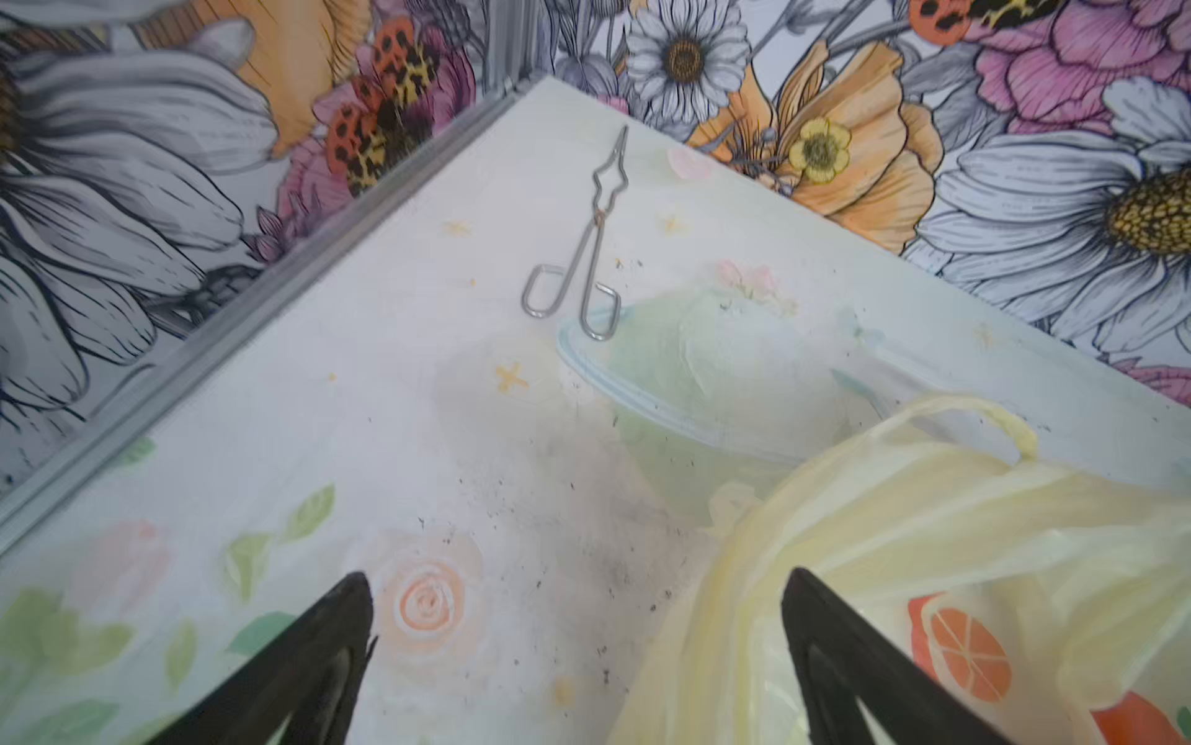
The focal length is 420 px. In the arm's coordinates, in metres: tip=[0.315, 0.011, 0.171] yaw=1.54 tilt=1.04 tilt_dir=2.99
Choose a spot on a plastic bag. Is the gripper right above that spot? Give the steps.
Plastic bag: at (1019, 572)
Spot straight below the gripper: (519, 624)
Error right in the image ≈ 0.200 m
Error up in the image ≈ 0.013 m
Image right, in the arm's axes = (cos(yaw), sin(yaw)) = (cos(1.54), sin(1.54)) = (0.031, 1.000)
Image up, in the arm's axes = (-sin(yaw), cos(yaw)) = (-1.000, 0.031)
Move = error right × image right + error up × image up = 0.200 × (0.031, 1.000) + 0.013 × (-1.000, 0.031) = (-0.007, 0.200) m
Target = tip + move = (0.315, 0.011) + (-0.007, 0.200) = (0.308, 0.211) m
Distance to move = √((-0.007)² + 0.200²) = 0.200 m
Lined up (within 0.02 m)? 0.200 ≥ 0.02, so no
